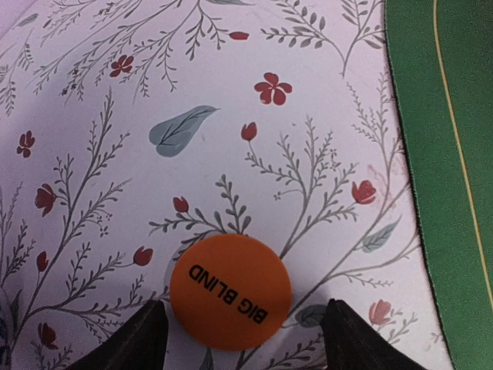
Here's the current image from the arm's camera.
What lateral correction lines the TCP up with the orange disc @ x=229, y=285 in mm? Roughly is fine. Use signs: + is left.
+6
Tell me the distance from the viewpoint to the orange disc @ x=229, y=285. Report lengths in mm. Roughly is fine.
95
